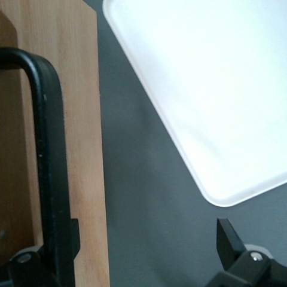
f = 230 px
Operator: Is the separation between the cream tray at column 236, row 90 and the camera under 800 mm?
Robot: Yes.
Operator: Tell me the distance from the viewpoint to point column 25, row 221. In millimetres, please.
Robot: 133 mm.
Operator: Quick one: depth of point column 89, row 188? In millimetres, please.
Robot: 180 mm.
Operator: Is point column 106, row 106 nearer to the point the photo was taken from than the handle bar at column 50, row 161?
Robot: No.
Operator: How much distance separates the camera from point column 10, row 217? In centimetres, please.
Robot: 12.5 cm.
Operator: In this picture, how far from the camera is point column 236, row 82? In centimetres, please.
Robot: 33.0 cm.
